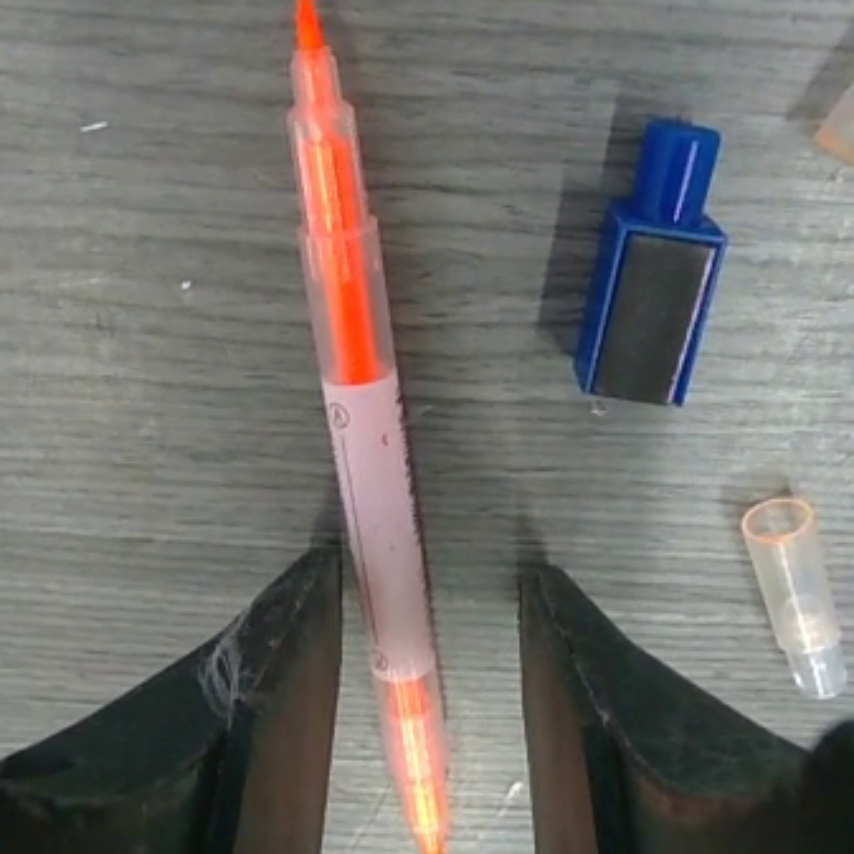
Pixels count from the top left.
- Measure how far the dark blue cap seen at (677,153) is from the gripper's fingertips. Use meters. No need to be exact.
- My estimate: 0.07 meters.
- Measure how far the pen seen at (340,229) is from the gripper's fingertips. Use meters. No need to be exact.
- My estimate: 0.05 meters.
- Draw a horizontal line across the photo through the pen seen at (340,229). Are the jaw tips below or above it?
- In the photo, the jaw tips are below the pen seen at (340,229).
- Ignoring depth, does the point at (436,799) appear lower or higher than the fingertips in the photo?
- The point at (436,799) is lower in the photo.
